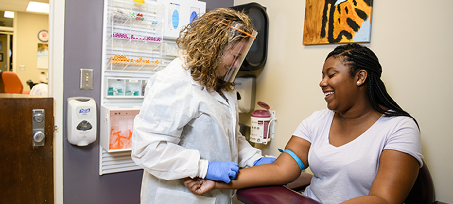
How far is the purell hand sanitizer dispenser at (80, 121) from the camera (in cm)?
190.3
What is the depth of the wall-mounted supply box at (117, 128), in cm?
197.9
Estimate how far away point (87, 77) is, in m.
2.020
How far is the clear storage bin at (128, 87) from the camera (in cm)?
211.1
